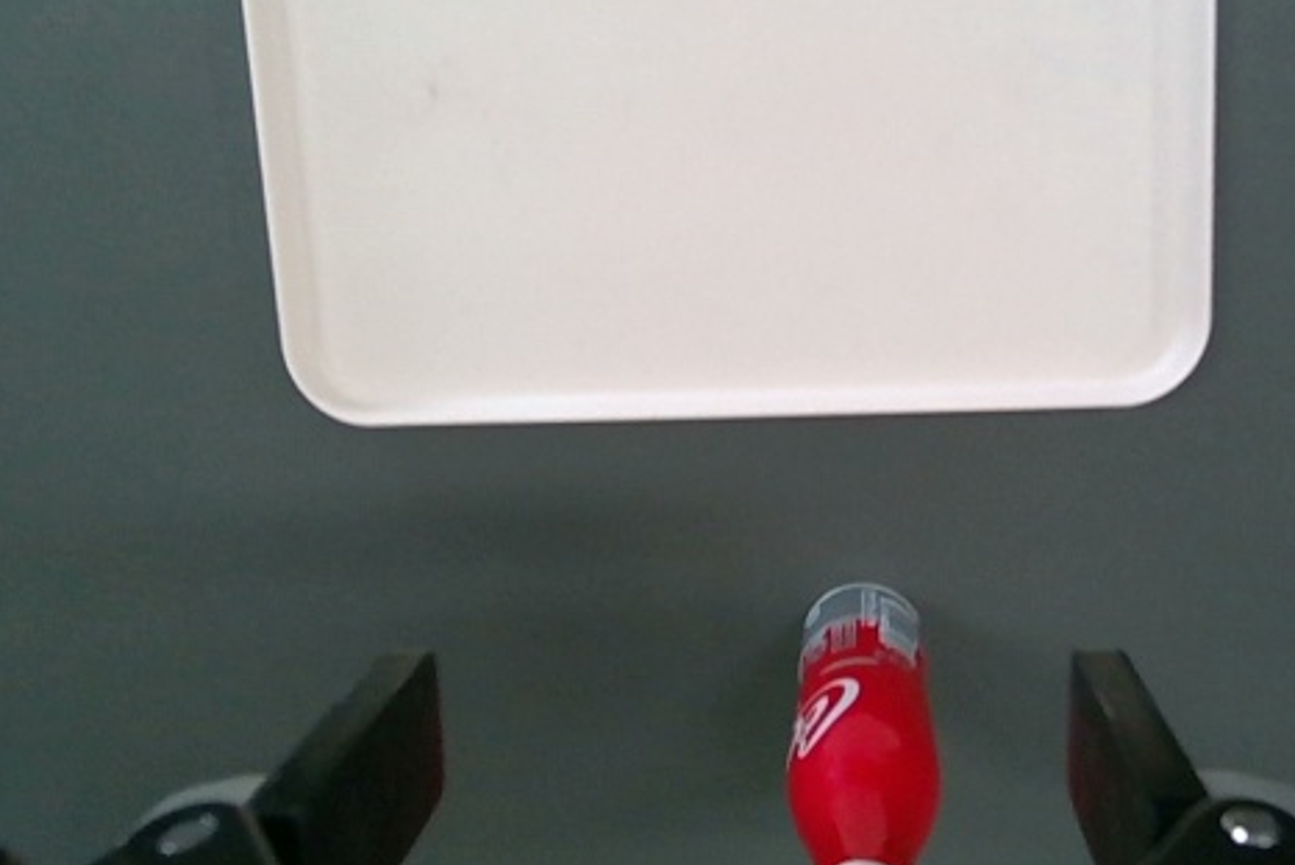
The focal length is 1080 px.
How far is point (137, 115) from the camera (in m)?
0.438
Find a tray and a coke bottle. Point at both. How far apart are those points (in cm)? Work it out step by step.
Tray: at (732, 51), depth ≈ 42.7 cm
Coke bottle: at (862, 760), depth ≈ 34.2 cm
Offset in the image plane ≈ 25.2 cm
Depth offset = 42.7 − 34.2 = 8.5 cm
Distance = √(offset in the image plane² + depth offset²) = √(25.2² + 8.5²) = 26.6 cm
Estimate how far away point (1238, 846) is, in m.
0.091
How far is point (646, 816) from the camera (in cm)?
48.1
